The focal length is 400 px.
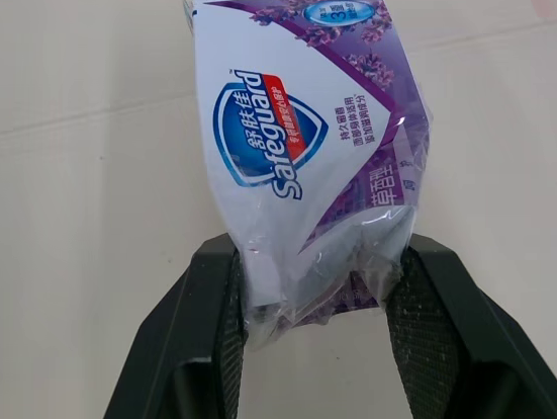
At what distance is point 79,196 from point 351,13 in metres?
0.12

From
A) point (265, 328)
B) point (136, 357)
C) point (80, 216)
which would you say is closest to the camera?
point (136, 357)

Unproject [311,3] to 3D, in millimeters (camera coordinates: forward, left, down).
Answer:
(117, -10, -61)

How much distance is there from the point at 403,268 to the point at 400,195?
16mm

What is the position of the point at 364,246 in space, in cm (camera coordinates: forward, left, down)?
(8.3, -1.8, 0.8)

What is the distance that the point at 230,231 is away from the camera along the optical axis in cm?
8.2

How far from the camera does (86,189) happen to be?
154 millimetres

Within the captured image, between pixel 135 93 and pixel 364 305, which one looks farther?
pixel 135 93

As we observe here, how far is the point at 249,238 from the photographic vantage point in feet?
0.27

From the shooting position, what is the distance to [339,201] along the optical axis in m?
0.09

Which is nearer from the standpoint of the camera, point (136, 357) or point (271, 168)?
point (136, 357)

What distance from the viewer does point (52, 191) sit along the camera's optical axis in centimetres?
15.5

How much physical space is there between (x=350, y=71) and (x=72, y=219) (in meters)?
0.12

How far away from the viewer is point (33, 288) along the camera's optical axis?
141 mm

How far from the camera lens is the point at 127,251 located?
14.4cm

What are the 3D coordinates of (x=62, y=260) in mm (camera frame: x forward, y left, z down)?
(145, 80, 19)

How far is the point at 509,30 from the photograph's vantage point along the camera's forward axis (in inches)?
7.17

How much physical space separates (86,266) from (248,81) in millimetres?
93

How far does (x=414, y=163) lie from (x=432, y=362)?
0.04 metres

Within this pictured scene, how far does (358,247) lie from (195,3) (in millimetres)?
89

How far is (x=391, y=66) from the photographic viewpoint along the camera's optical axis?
0.346 ft

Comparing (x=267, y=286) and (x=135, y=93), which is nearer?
(x=267, y=286)

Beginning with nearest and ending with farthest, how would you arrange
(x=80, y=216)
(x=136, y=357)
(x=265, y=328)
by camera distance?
(x=136, y=357), (x=265, y=328), (x=80, y=216)
